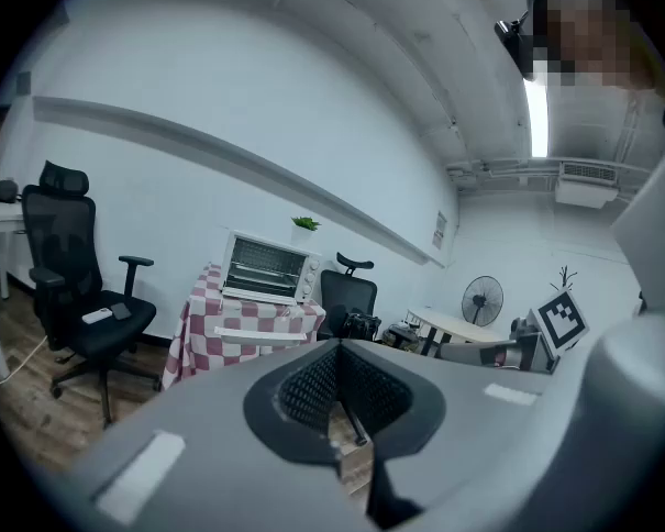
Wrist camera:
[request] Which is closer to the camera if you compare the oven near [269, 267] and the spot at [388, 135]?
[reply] the oven near [269, 267]
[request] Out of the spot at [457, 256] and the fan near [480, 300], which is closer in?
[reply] the fan near [480, 300]
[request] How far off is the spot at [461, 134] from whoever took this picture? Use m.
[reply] around 1.44 m
